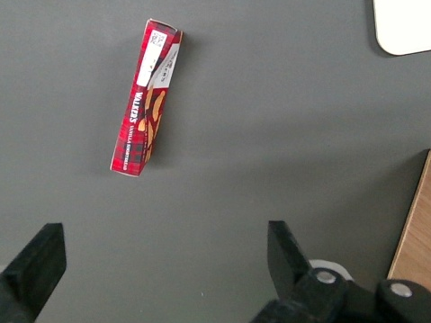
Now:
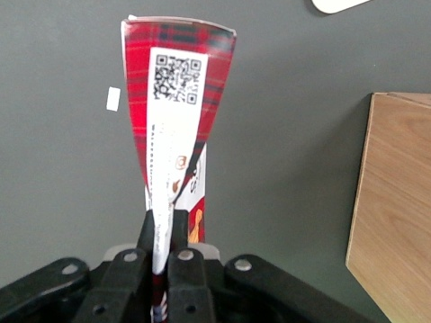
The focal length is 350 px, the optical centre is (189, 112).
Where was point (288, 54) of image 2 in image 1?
[341, 90]
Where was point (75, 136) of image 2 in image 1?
[108, 133]
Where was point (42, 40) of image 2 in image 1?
[97, 34]
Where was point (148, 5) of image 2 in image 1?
[205, 17]
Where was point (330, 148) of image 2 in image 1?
[371, 200]
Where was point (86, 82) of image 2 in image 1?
[130, 82]
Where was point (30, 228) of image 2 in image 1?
[47, 215]
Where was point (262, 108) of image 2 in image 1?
[303, 142]
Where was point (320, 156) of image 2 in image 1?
[359, 206]
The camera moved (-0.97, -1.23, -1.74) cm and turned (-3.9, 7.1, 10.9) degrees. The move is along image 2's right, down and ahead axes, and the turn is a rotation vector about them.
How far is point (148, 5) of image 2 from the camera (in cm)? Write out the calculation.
In image 1: (205, 17)
Lens distortion: small
Without the rotation = (205, 17) rotated by (3.9, -7.1, -10.9) degrees = (141, -7)
Disparity in y = -7 - 5 = -12 px
Pixels from centre = -7 - 112 = -119 px
Depth = (focal length * move down - pixels from centre * move ahead) / disparity = (350 * (-1.23) - (-119) * (-1.74)) / (-12) = (-430.5 - 207.06) / (-12) = -637.56 / (-12) = 53.1 cm
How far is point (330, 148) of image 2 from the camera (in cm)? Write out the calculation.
In image 1: (371, 200)
Lens distortion: small
Without the rotation = (371, 200) rotated by (3.9, -7.1, -10.9) degrees = (328, 142)
Disparity in y = 142 - 148 = -6 px, too small to triangulate
Depth by eye ~ 63.5 cm
